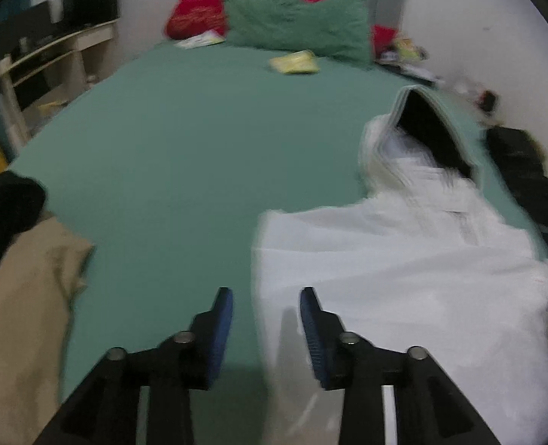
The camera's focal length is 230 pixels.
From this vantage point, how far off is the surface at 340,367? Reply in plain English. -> The surface at 340,367 has a depth from the camera of 6.5cm.
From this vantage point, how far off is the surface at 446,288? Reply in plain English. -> The surface at 446,288 has a depth from the camera of 16.4cm.
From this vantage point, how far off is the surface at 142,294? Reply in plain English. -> The surface at 142,294 has a depth from the camera of 14.6cm.
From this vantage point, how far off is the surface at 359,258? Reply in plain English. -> The surface at 359,258 has a depth from the camera of 17.2cm.
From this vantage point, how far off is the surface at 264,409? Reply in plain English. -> The surface at 264,409 has a depth from the camera of 11.0cm.
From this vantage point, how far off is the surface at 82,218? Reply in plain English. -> The surface at 82,218 has a depth from the camera of 17.7cm.
